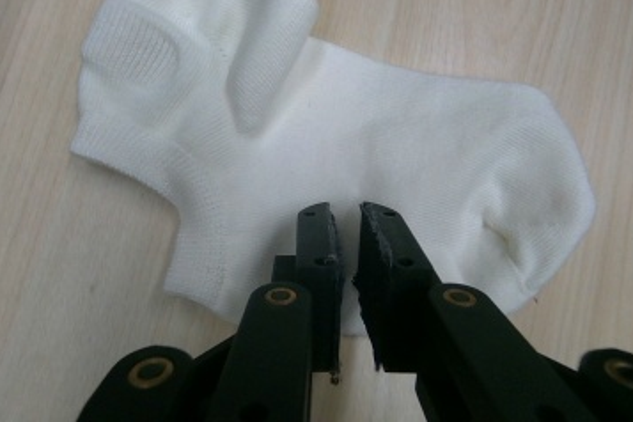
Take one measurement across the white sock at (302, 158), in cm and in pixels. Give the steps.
Actual span ≈ 15.0 cm
Opposite edges: (89, 158), (580, 158)
Span in pixels = 580 − 89 = 491 px
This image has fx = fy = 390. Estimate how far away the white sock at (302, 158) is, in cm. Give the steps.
Depth = focal length × actual span ÷ span in pixels = 390 × 15.0 ÷ 491 = 11.9 cm
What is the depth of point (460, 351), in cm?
5.7
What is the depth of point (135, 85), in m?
0.112
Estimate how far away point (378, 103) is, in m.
0.121
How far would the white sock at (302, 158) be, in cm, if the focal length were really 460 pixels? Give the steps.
Depth = focal length × actual span ÷ span in pixels = 460 × 15.0 ÷ 491 = 14.1 cm
